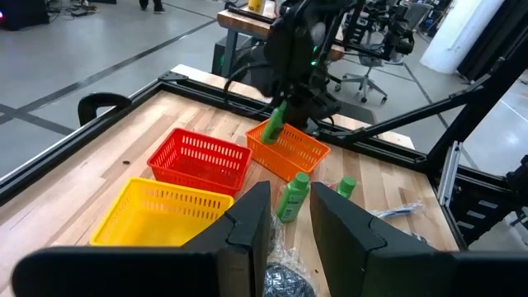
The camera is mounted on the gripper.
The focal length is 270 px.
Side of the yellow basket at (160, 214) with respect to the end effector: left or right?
Left.
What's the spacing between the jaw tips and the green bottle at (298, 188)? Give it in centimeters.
Approx. 30.9 cm.
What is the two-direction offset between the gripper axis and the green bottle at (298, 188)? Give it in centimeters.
3.9 cm to the right and 13.9 cm down.
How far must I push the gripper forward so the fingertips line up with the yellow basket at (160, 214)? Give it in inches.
Approx. 9.9 in.
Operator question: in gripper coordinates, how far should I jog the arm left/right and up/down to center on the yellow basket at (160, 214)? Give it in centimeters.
17.1 cm to the left and 17.2 cm down.
